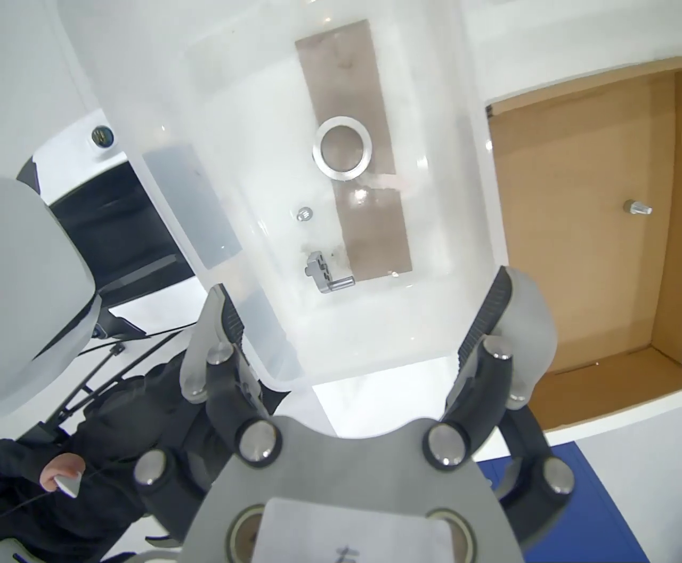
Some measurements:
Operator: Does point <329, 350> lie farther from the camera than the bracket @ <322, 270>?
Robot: yes
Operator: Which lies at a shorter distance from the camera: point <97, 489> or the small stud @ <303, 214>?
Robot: the small stud @ <303, 214>
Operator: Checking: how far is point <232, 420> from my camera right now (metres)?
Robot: 0.066m
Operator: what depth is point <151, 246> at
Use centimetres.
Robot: 62.6cm
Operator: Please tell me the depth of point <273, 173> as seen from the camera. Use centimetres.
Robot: 23.0cm
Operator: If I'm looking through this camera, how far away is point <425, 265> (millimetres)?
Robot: 266mm
